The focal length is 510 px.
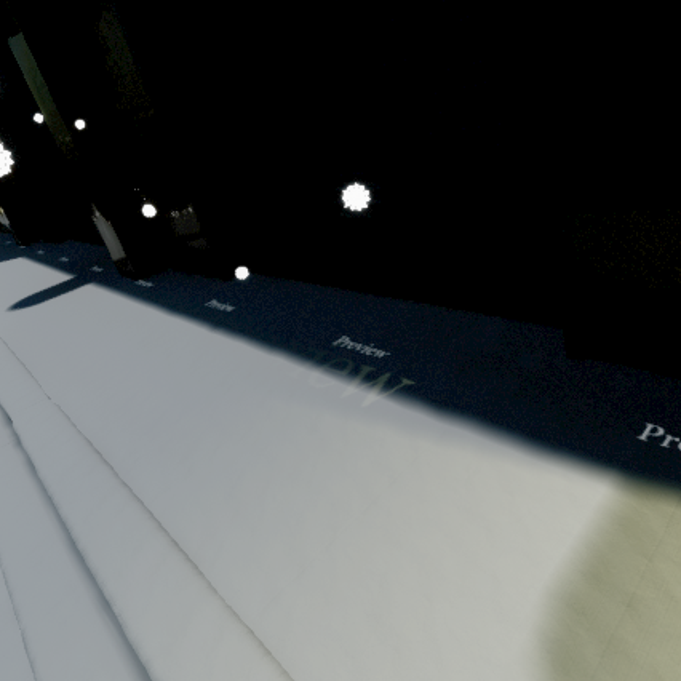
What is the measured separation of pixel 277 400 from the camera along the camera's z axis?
13.1 ft

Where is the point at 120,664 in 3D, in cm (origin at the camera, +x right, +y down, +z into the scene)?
(-101, 150, 274)

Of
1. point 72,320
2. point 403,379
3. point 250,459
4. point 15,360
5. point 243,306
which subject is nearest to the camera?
point 250,459

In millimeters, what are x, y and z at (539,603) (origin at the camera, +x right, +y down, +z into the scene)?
(795, 1021, 2089)

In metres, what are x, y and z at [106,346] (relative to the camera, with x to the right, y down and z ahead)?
(-2.63, 0.02, 6.18)

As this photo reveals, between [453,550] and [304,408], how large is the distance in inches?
64.6

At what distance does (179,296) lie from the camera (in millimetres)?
7084

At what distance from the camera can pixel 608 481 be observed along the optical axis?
2.43 metres

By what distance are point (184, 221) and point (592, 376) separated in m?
5.83

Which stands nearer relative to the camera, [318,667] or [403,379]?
[318,667]

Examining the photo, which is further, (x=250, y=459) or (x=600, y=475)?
(x=250, y=459)

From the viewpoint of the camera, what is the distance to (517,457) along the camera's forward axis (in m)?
2.75

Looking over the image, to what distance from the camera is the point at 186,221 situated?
281 inches

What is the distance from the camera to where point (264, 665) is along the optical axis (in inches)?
87.8

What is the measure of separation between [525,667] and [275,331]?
367 cm

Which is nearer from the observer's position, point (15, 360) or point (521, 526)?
point (521, 526)

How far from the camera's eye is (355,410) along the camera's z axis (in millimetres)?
3587

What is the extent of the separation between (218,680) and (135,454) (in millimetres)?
2035

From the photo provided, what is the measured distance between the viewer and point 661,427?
2.61 metres

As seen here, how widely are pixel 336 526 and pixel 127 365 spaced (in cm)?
350

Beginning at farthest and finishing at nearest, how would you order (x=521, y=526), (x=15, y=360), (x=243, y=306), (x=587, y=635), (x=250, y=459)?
1. (x=15, y=360)
2. (x=243, y=306)
3. (x=250, y=459)
4. (x=521, y=526)
5. (x=587, y=635)

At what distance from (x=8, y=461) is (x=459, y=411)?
397cm

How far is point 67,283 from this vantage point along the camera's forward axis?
9710 mm
